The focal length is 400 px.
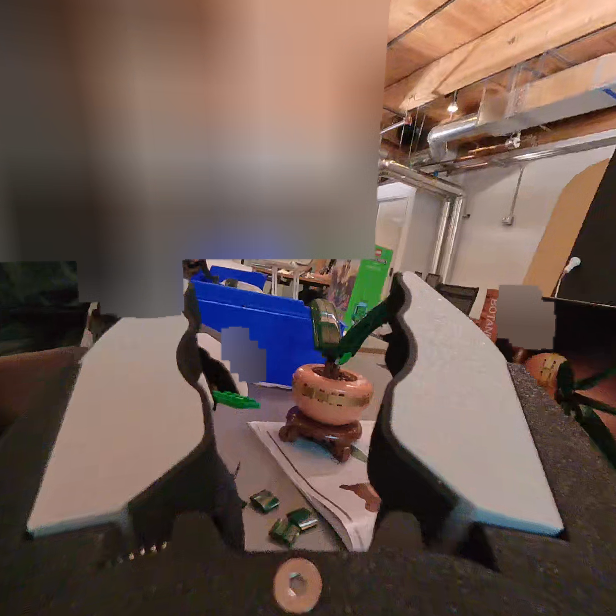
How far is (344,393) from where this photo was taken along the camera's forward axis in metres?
0.37

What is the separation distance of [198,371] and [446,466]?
0.07 meters

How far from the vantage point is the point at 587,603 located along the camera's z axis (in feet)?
0.17

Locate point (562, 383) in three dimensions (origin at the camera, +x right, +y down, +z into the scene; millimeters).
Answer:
(212, 64, 337)

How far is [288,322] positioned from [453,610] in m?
0.50

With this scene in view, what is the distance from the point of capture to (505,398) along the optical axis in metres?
0.08

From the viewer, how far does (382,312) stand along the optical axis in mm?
368

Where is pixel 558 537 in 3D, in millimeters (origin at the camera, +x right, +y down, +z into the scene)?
(37, 34, 59)

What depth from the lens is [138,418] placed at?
0.07 m

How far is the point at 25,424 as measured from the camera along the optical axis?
0.240 ft

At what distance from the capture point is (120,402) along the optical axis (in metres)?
0.08

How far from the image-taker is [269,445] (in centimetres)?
38.2

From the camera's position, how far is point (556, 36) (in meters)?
3.21

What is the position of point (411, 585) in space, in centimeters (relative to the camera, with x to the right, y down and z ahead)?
(1.3, 3.4, 4.9)
